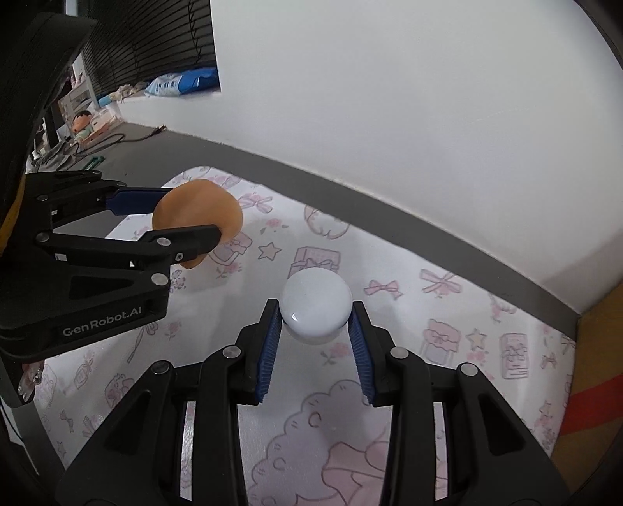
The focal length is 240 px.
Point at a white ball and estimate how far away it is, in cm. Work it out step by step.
Position in the image: (316, 299)
Edge pixels: (290, 277), (340, 328)
Size in the image = sqrt((340 - 290)**2 + (328 - 277)**2) = 71 px
Real size ~ 3.2 cm
Distance = focal length * real size / size in the image = 240 * 3.2 / 71 = 10.8 cm
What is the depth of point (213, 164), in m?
0.285
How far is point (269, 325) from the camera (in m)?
0.091
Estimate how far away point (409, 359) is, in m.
0.069
